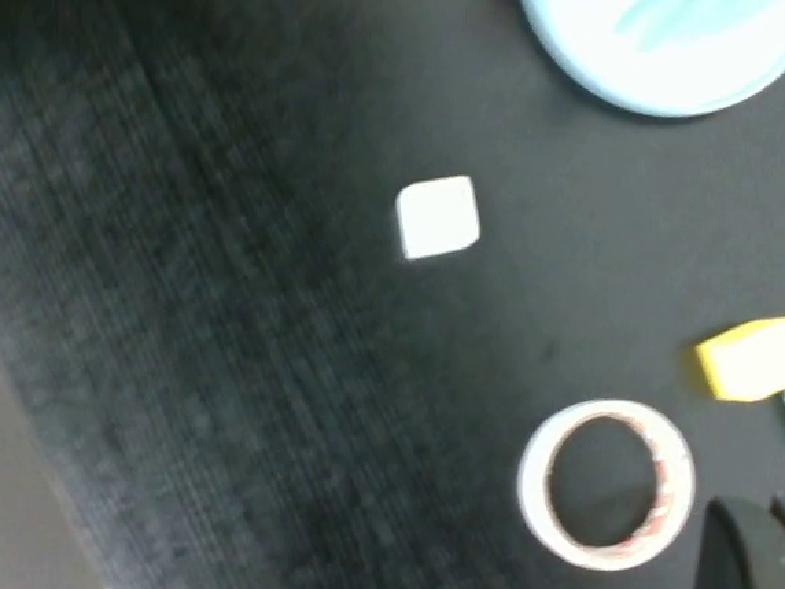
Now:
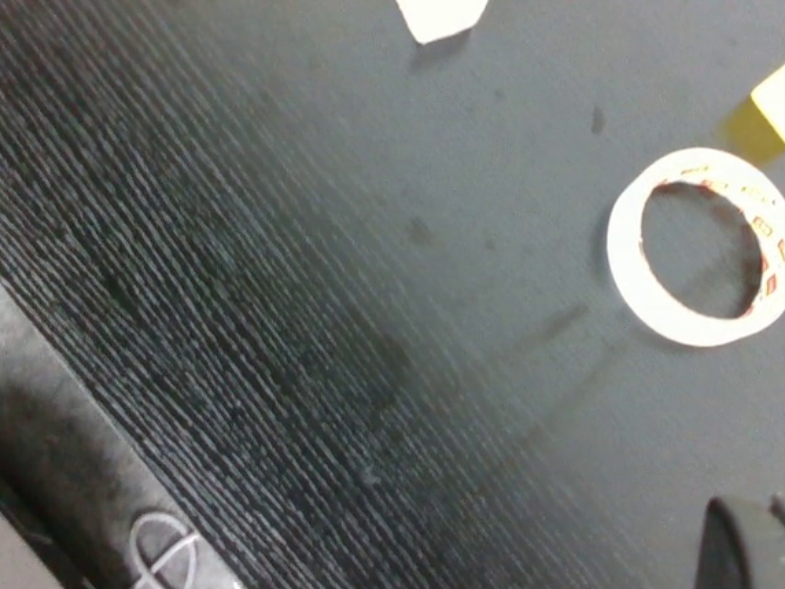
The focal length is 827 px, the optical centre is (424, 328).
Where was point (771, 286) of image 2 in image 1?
[653, 527]
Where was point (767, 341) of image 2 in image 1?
[639, 571]
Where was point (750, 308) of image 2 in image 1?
[629, 539]
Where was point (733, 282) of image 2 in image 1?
[623, 513]
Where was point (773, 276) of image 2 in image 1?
[656, 523]
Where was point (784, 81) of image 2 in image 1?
[719, 357]
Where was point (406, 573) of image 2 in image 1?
out of view
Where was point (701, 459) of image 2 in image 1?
out of view
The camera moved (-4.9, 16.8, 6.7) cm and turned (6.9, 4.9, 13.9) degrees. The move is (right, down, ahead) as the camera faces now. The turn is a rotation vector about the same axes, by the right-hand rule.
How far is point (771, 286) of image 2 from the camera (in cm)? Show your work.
Same point in image 1: (653, 527)
Lens distortion: small
Corrected for the turn = (653, 527) rotated by (-6.9, -4.9, -13.9) degrees = (638, 575)
Disparity in y = 575 - 286 = 289 px
Pixels from centre = 575 - 328 = 247 px
Depth = (focal length * move down - pixels from centre * move ahead) / disparity = (827 * 16.8 - 247 * 6.7) / 289 = (13893.6 - 1654.9) / 289 = 12238.7 / 289 = 42.3 cm
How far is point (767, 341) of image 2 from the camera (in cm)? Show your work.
Same point in image 1: (639, 571)
Lens distortion: small
Corrected for the turn = (639, 571) rotated by (-6.9, -4.9, -13.9) degrees = (637, 624)
Disparity in y = 624 - 341 = 283 px
Pixels from centre = 624 - 328 = 296 px
Depth = (focal length * move down - pixels from centre * move ahead) / disparity = (827 * 16.8 - 296 * 6.7) / 283 = (13893.6 - 1983.2) / 283 = 11910.4 / 283 = 42.1 cm
